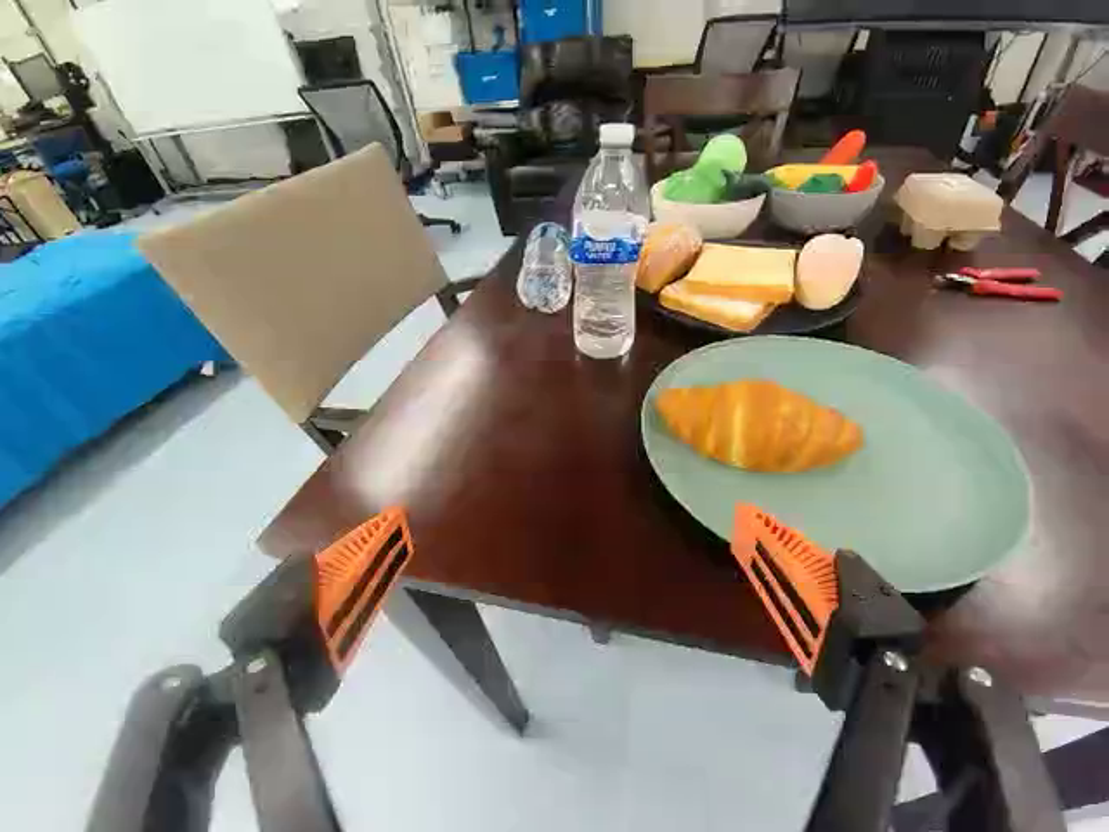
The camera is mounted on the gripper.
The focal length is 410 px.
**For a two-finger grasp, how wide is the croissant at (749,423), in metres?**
Something like 0.065m.

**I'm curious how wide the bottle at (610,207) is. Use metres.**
0.061m, roughly.

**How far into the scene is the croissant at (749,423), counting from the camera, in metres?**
The depth is 0.286m.

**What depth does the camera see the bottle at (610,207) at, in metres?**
0.333m from the camera.

